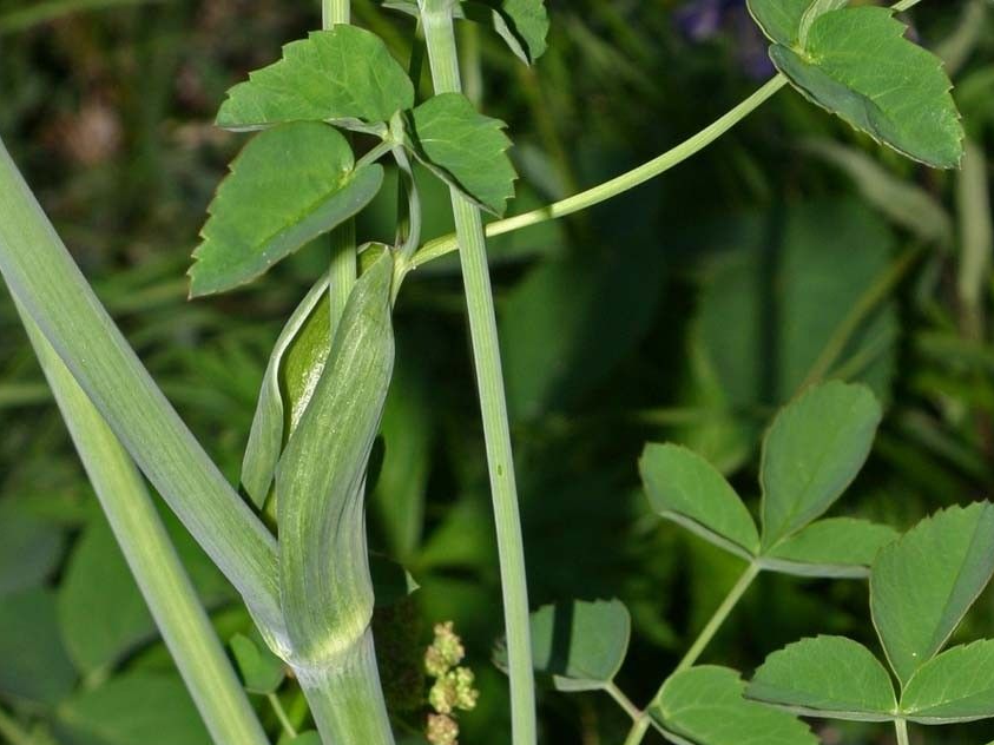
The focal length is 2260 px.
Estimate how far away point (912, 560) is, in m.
0.395
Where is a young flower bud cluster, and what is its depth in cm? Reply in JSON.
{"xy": [447, 687], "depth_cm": 38.3}
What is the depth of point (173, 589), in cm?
35.7
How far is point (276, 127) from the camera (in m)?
0.320
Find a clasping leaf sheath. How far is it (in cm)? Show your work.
Pixel: (335, 479)
Opposite edges: (309, 664), (379, 249)
Apparent span = sqrt((379 - 309)**2 + (664 - 249)**2) = 421 px
Physical span ~ 6.0 cm
Depth = focal length * physical span / apparent span = 2260 * 6.0 / 421 = 32.2 cm
